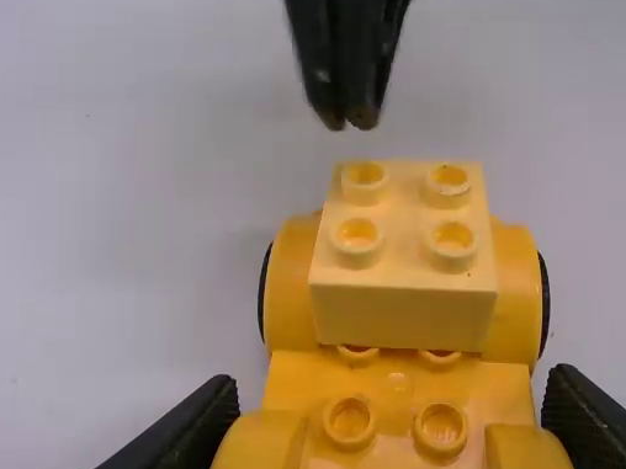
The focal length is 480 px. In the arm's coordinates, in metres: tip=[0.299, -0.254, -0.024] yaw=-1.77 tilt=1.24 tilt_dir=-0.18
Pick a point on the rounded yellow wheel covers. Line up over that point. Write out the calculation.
Rounded yellow wheel covers: pixel (518, 296)
Where the gripper would land: (383, 399)
Error right in the image ≈ 0.028 m
Error up in the image ≈ 0.014 m
Image right, in the arm's axes = (cos(yaw), sin(yaw)) = (cos(-1.77), sin(-1.77)) = (-0.198, -0.980)
Image up, in the arm's axes = (-sin(yaw), cos(yaw)) = (0.980, -0.198)
Move = error right * image right + error up * image up = 0.028 * (-0.198, -0.980) + 0.014 * (0.980, -0.198) = (0.008, -0.030) m
Target = tip + move = (0.299, -0.254) + (0.008, -0.030) = (0.307, -0.284) m
Distance to move = sqrt(0.008^2 + (-0.030)^2) = 0.031 m
Lined up before moving (within 0.02 m)? 0.031 >= 0.02, so no
